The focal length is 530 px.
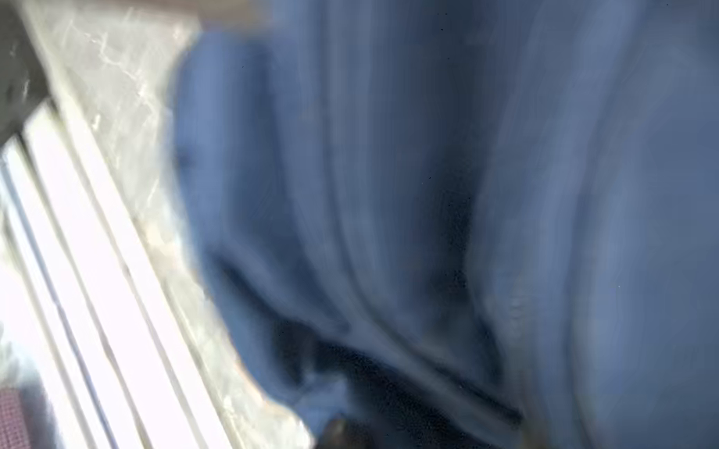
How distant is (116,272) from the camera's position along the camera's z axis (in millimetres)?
281

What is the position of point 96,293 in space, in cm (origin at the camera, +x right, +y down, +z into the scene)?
(-12.5, 2.8, 28.8)

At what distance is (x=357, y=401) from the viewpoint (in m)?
0.096

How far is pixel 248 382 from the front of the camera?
0.246 m

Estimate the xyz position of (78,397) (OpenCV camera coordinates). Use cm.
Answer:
(-13.3, 7.5, 29.7)

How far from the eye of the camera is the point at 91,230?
0.288 m

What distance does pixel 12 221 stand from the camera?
31.6 cm

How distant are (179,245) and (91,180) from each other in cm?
6.5

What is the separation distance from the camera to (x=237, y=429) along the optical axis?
0.822ft

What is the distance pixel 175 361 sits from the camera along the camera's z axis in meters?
0.266

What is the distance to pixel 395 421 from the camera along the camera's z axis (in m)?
0.097

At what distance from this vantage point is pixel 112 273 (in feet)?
0.927

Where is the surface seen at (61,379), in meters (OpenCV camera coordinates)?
(-0.144, 0.068, 0.303)
